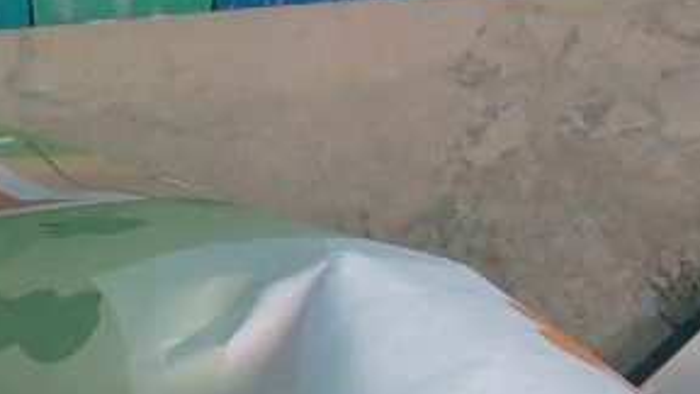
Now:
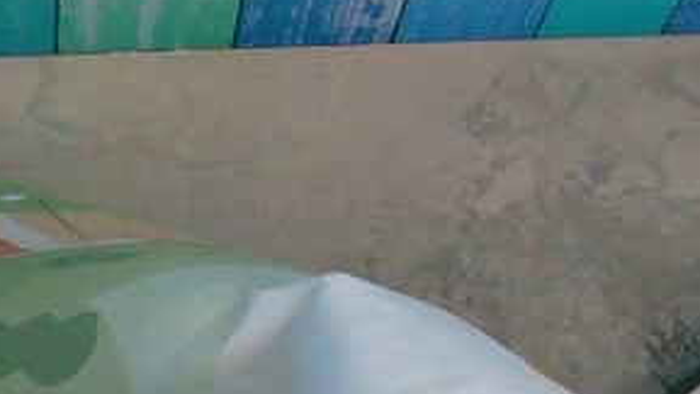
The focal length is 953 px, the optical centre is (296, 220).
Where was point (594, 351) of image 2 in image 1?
[599, 295]
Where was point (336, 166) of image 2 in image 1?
[325, 123]
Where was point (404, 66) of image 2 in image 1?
[389, 20]
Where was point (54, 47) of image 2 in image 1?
[29, 19]
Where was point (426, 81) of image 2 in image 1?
[412, 33]
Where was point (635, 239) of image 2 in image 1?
[635, 180]
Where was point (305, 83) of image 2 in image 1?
[288, 42]
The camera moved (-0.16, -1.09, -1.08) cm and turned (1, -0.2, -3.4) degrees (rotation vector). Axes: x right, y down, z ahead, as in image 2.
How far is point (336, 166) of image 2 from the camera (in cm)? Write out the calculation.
In image 1: (325, 123)
Lens distortion: small
Without the rotation = (325, 123) rotated by (-1, 0.2, 3.4) degrees = (333, 142)
Disparity in y = 142 - 166 = -24 px
Pixels from centre = 142 - 220 = -78 px
Depth = (focal length * move down - pixels from centre * move ahead) / disparity = (953 * (-1.09) - (-78) * (-1.08)) / (-24) = (-1038.77 - 84.24) / (-24) = -1123.01 / (-24) = 46.8 cm
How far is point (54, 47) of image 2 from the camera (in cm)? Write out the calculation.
In image 1: (29, 19)
Lens distortion: small
Without the rotation = (29, 19) rotated by (-1, 0.2, 3.4) degrees = (45, 21)
Disparity in y = 21 - 47 = -26 px
Pixels from centre = 21 - 220 = -199 px
Depth = (focal length * move down - pixels from centre * move ahead) / disparity = (953 * (-1.09) - (-199) * (-1.08)) / (-26) = (-1038.77 - 214.92) / (-26) = -1253.69 / (-26) = 48.2 cm
